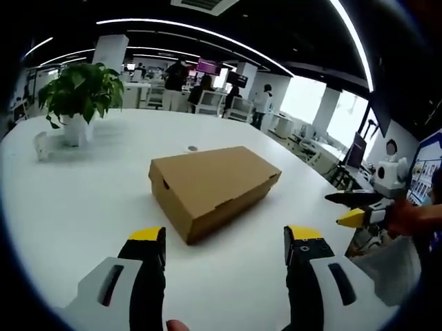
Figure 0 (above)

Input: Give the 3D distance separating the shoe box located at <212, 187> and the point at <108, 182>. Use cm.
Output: 26.8
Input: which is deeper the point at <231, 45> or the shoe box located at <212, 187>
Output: point at <231, 45>
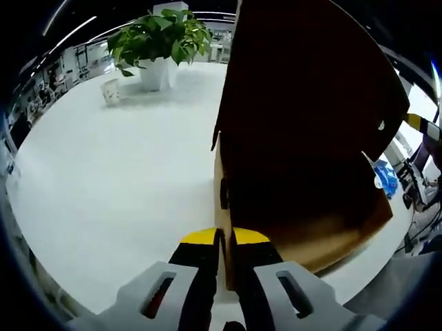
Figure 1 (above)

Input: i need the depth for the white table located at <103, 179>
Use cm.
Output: 18.9
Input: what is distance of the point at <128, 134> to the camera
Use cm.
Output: 26.9
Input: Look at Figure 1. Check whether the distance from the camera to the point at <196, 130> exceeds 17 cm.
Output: yes
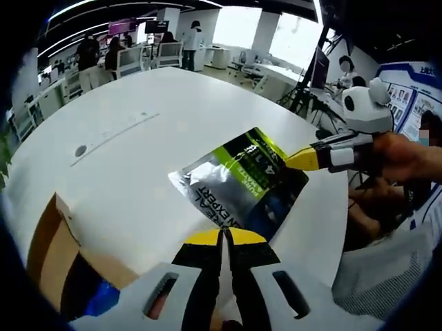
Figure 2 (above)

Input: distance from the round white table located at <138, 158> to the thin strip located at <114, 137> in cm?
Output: 11.7
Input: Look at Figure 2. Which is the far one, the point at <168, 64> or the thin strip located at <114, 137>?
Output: point at <168, 64>
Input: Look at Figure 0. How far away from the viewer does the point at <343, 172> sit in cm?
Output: 68.8
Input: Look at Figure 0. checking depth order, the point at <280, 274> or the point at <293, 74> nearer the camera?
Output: point at <280, 274>
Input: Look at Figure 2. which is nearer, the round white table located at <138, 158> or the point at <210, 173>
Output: point at <210, 173>
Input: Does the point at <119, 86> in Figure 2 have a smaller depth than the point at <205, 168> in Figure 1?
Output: no
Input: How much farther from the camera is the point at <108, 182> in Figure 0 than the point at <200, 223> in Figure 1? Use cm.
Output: 9.2
